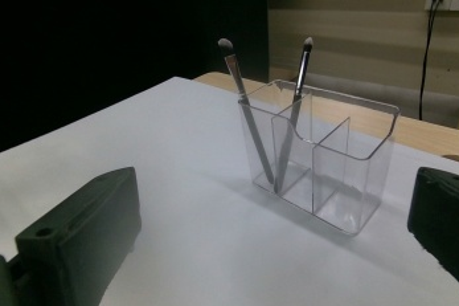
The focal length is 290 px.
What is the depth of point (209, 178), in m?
0.34
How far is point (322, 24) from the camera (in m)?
1.42
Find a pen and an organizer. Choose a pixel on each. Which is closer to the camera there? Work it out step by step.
Pen: pixel (281, 182), depth ≈ 28.2 cm
Organizer: pixel (319, 154), depth ≈ 22.6 cm
Compare the depths: 22.6 < 28.2
Answer: organizer
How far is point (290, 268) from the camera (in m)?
0.24
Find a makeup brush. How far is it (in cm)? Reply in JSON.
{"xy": [230, 56], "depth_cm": 24.6}
